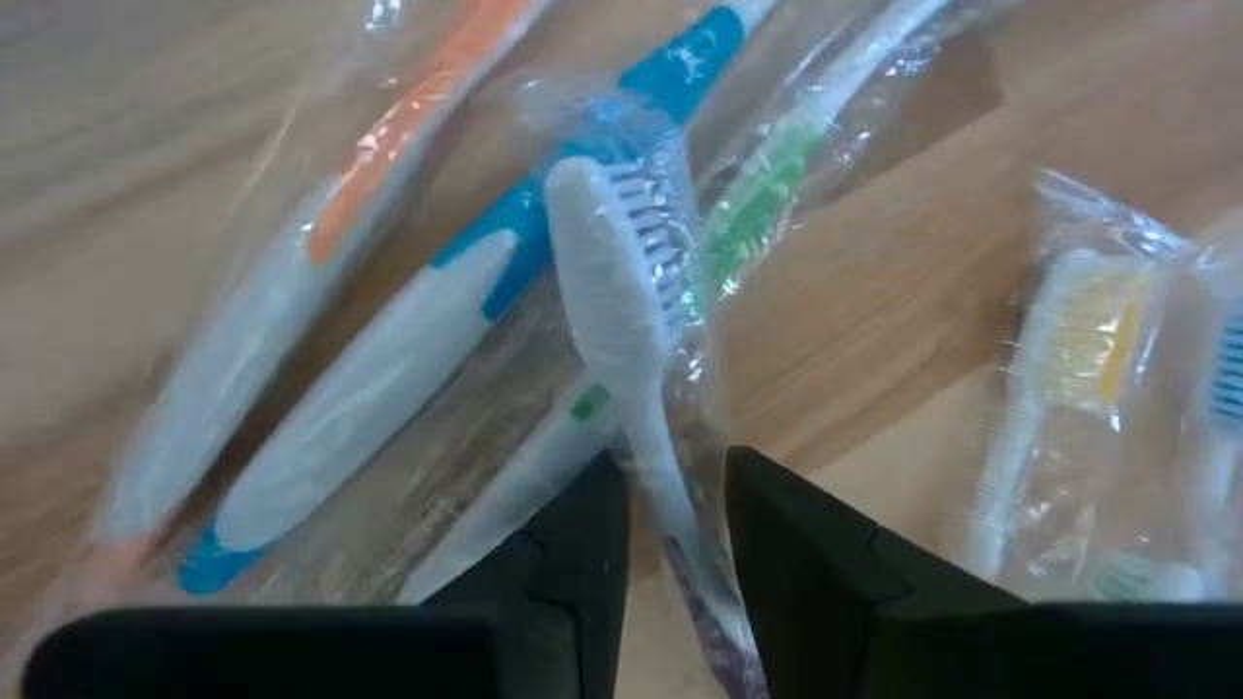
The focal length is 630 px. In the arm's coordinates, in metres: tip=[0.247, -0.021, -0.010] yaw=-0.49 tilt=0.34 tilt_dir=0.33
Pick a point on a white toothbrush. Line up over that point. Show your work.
White toothbrush: pixel (618, 241)
Going straight down, the gripper lands at: (683, 464)
Gap right in the image ≈ -0.016 m
Gap up in the image ≈ 0.036 m
Image right, in the arm's axes = (cos(yaw), sin(yaw)) = (cos(-0.49), sin(-0.49)) = (0.882, -0.471)
Image up, in the arm's axes = (-sin(yaw), cos(yaw)) = (0.471, 0.882)
Move = gap right × image right + gap up × image up = -0.016 × (0.882, -0.471) + 0.036 × (0.471, 0.882) = (0.003, 0.039) m
Goal = tip + move = (0.247, -0.021) + (0.003, 0.039) = (0.250, 0.018) m
Length of the move = √(0.003² + 0.039²) = 0.039 m
Lined up to begin with (within 0.02 m)? 0.039 ≥ 0.02, so no
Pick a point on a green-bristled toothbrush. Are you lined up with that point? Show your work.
Green-bristled toothbrush: pixel (575, 430)
Going straight down, the gripper lands at: (683, 464)
Gap right in the image ≈ -0.019 m
Gap up in the image ≈ 0.009 m
Image right, in the arm's axes = (cos(yaw), sin(yaw)) = (cos(-0.49), sin(-0.49)) = (0.882, -0.471)
Image up, in the arm's axes = (-sin(yaw), cos(yaw)) = (0.471, 0.882)
Move = gap right × image right + gap up × image up = -0.019 × (0.882, -0.471) + 0.009 × (0.471, 0.882) = (-0.013, 0.017) m
Goal = tip + move = (0.247, -0.021) + (-0.013, 0.017) = (0.234, -0.004) m
Length of the move = √((-0.013)² + 0.017²) = 0.021 m
Lined up (within 0.02 m)? 0.021 ≥ 0.02, so no
